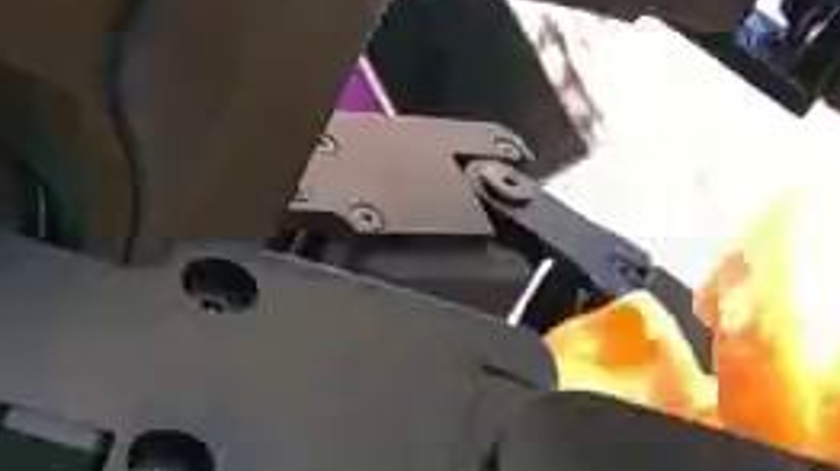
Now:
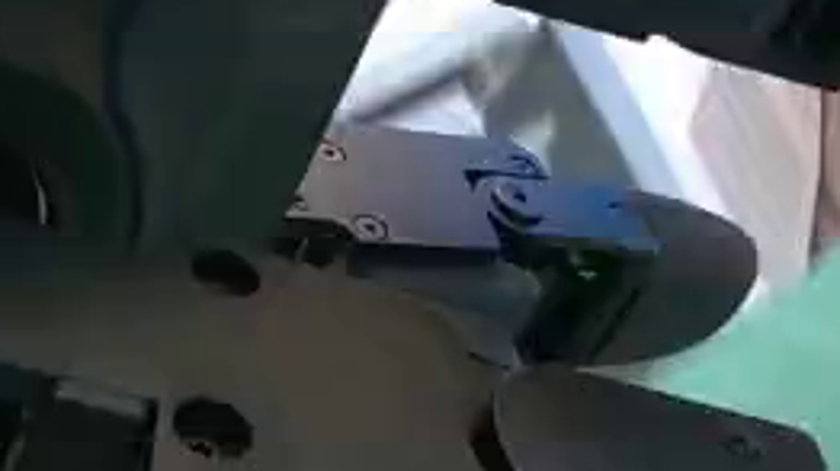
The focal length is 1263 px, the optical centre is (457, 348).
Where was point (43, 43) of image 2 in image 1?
on the gripper
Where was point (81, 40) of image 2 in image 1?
on the gripper
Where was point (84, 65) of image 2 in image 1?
on the gripper
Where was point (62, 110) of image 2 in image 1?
on the gripper
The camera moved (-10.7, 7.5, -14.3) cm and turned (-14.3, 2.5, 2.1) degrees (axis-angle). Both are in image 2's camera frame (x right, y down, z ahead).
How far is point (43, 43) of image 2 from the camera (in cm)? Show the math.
Same point in image 1: it moves with the camera, so can't triangulate
Depth ≈ 6.2 cm
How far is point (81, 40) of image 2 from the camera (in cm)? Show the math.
Same point in image 1: it moves with the camera, so can't triangulate
Depth ≈ 6.3 cm
